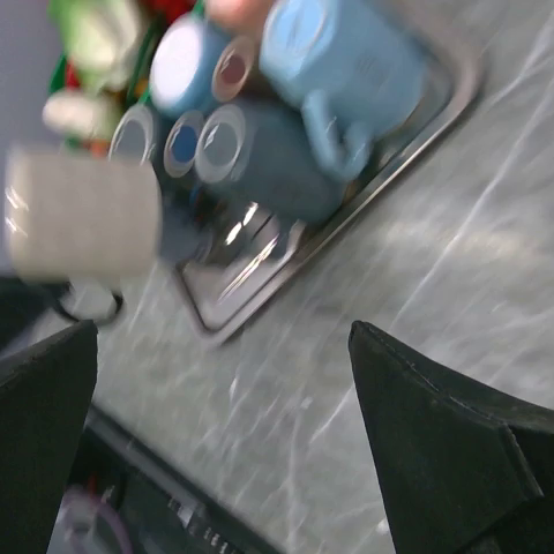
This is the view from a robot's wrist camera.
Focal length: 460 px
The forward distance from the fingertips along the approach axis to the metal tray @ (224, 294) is 20.3 cm.
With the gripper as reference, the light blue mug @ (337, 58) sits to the right.
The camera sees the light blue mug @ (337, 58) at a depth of 27.6 cm.
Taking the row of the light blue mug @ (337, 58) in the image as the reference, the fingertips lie below it.
